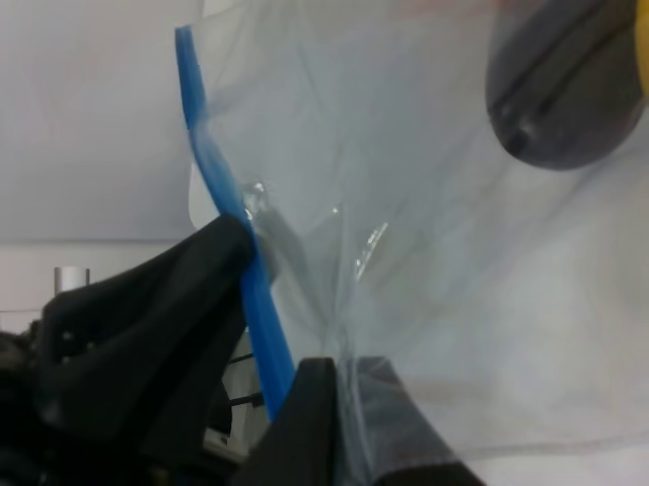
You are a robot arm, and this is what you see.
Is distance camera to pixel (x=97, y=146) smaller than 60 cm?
No

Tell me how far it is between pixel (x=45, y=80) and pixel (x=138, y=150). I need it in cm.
14.9 cm

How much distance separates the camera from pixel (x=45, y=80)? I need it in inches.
32.2 in

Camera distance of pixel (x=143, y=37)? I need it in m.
0.822 m

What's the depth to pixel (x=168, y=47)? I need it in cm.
83.5 cm

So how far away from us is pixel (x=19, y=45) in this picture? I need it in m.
0.789 m

